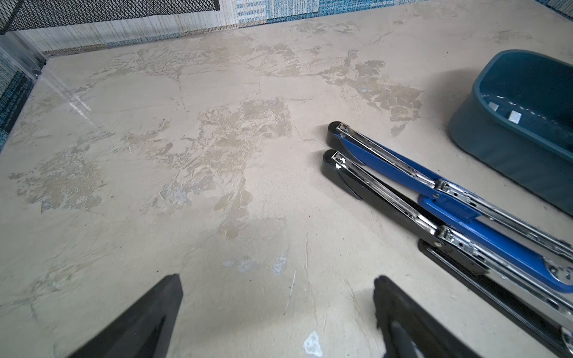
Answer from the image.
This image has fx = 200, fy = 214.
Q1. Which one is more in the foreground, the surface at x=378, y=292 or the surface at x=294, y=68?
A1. the surface at x=378, y=292

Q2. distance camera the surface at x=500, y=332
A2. 18.6 cm

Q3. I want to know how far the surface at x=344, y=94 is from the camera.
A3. 33.8 cm

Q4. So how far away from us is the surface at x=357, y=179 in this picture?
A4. 23.2 cm

